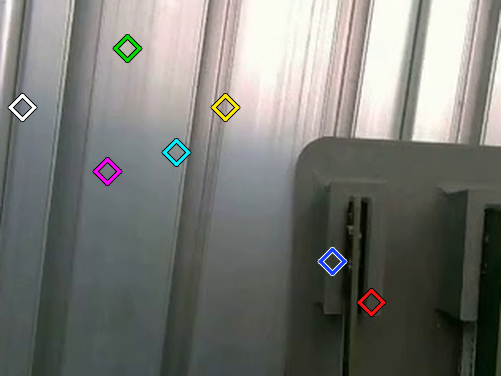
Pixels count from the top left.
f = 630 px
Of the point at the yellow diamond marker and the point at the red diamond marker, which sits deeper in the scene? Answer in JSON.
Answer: {"answer": "point at the yellow diamond marker"}
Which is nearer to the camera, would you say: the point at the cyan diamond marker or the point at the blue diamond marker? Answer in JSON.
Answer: {"answer": "point at the blue diamond marker"}
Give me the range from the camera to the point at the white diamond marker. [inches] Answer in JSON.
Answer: {"answer_in": 7.9}
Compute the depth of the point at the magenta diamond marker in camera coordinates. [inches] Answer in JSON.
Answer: {"answer_in": 7.8}
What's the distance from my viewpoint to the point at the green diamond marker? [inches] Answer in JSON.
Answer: {"answer_in": 7.9}
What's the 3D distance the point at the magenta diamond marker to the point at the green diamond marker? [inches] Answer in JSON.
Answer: {"answer_in": 1.5}
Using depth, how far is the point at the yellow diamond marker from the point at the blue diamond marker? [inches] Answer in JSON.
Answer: {"answer_in": 2.4}
